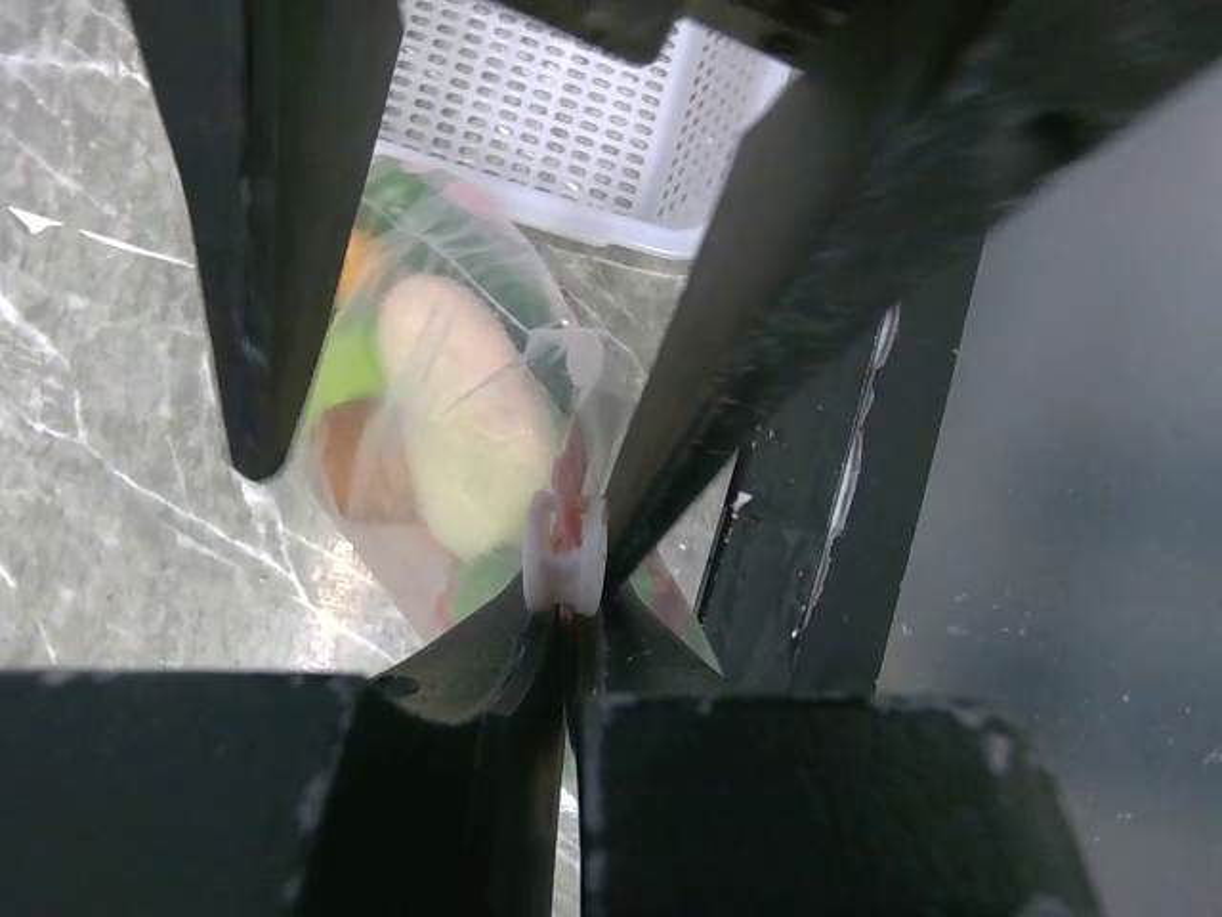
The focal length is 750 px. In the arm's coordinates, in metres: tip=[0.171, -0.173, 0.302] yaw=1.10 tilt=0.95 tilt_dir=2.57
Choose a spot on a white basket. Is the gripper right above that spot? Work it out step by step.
White basket: at (600, 151)
Where the gripper would land: (528, 524)
Offset right in the picture: about 0.039 m
Offset up in the picture: about 0.226 m
Picture right, in the arm's axes = (cos(yaw), sin(yaw)) = (cos(1.10), sin(1.10)) = (0.454, 0.891)
Picture up, in the arm's axes = (-sin(yaw), cos(yaw)) = (-0.891, 0.454)
Move = offset right * picture right + offset up * picture up = 0.039 * (0.454, 0.891) + 0.226 * (-0.891, 0.454) = (-0.184, 0.137) m
Target = tip + move = (0.171, -0.173) + (-0.184, 0.137) = (-0.013, -0.036) m
Distance to move = sqrt((-0.184)^2 + 0.137^2) = 0.229 m
Lined up (within 0.02 m)? 0.229 >= 0.02, so no
